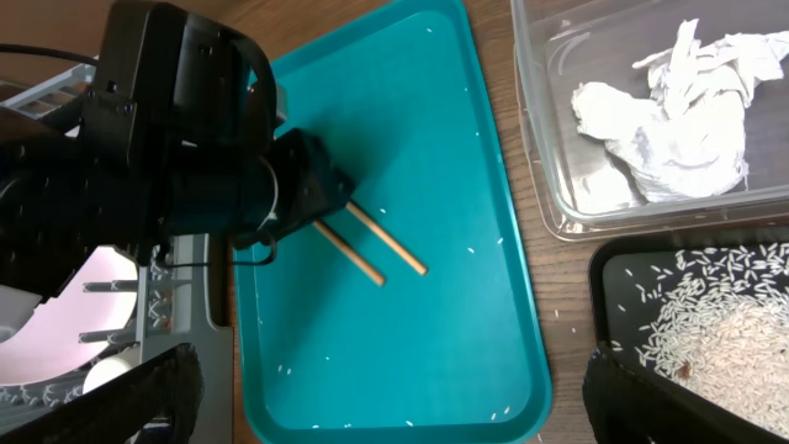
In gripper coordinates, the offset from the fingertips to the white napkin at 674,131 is 18.4 centimeters to the right, 1.6 centimeters up and 18.9 centimeters forward.
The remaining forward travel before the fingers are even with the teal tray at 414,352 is 20.2 centimeters.
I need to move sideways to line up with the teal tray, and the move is 2.0 centimeters to the right.
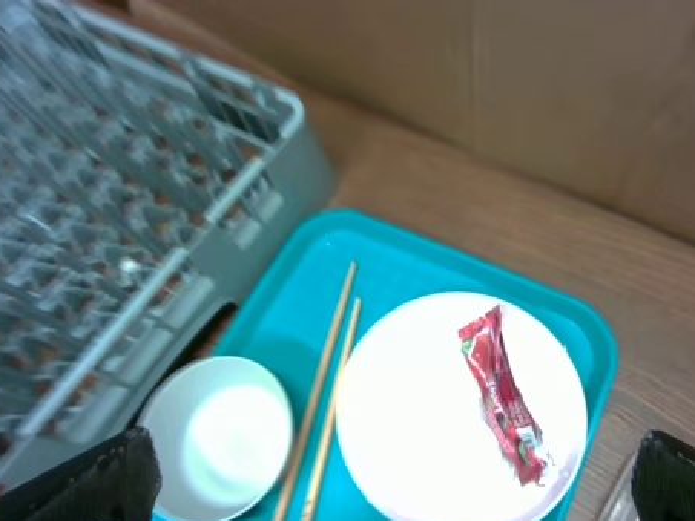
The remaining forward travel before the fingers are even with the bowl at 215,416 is 25.4 centimeters.
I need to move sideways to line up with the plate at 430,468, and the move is 2.7 centimeters to the right.
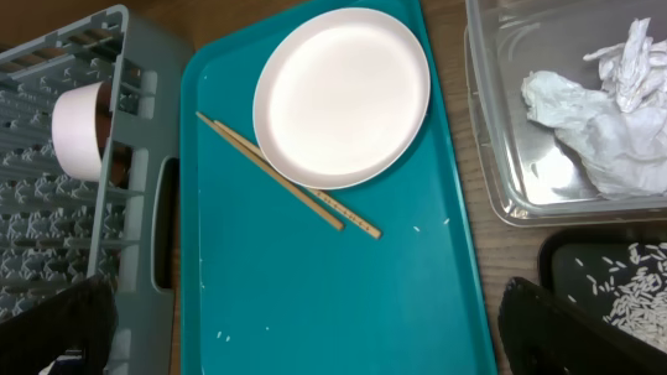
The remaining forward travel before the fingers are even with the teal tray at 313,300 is 21.3 centimeters.
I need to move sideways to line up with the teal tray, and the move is 0.6 centimeters to the right.
